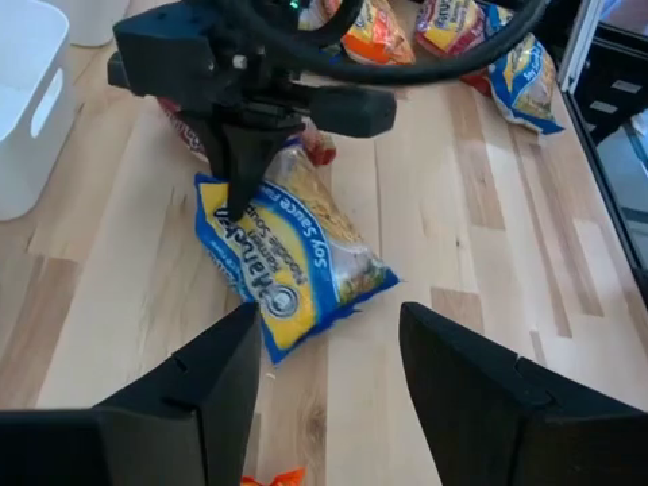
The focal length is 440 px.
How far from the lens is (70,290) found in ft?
0.900

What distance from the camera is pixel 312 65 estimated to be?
0.196 meters

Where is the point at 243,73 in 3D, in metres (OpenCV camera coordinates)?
(-0.041, -0.086, 0.220)

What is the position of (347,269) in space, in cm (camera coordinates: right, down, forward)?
(1.6, 1.8, 30.4)

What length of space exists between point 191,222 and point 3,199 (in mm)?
124

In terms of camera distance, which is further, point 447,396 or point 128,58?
point 128,58

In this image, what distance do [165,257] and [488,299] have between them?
26.9 cm

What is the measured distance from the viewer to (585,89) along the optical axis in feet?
2.484

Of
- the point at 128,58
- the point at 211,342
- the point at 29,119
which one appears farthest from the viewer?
the point at 29,119

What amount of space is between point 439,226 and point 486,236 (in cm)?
5.0

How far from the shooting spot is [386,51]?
1.550ft

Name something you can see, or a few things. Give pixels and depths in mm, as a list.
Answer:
- blue packet (300, 263): 292 mm

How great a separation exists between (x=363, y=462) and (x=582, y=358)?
22.4 cm

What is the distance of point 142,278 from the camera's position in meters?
0.295

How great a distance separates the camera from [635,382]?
388 millimetres

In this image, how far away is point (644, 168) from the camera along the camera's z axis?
106.92 inches

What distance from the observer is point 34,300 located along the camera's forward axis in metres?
0.264

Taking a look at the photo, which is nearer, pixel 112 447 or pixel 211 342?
pixel 112 447
